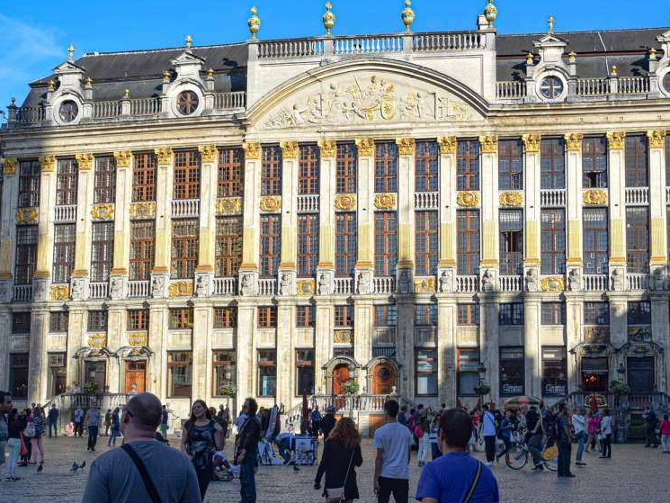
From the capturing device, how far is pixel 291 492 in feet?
79.2

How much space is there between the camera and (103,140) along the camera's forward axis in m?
60.4

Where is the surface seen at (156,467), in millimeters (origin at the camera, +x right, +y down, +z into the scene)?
(-1170, 1421, 7754)

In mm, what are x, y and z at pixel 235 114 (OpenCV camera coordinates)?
(-4941, -6786, 58260)

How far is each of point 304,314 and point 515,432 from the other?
18.7 metres

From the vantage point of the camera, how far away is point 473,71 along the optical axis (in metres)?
56.3

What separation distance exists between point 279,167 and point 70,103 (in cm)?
1215

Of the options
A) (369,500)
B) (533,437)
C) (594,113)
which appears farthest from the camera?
(594,113)

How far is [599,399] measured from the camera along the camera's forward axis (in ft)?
168

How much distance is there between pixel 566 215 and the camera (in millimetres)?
54539

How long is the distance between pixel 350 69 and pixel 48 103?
648 inches

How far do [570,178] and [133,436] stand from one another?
48.7 metres

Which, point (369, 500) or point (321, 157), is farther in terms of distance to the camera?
point (321, 157)

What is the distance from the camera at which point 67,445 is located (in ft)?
147

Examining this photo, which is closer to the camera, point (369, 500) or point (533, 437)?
point (369, 500)

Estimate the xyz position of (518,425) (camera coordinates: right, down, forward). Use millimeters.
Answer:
(6771, 6414, 42720)

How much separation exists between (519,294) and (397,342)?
20.1 feet

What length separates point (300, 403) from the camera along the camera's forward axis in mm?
55058

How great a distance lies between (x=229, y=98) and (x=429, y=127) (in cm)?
1039

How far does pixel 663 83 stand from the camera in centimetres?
5483

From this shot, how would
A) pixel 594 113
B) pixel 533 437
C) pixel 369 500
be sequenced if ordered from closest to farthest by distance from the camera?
pixel 369 500
pixel 533 437
pixel 594 113

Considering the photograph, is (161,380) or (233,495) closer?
(233,495)

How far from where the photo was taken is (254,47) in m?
58.5
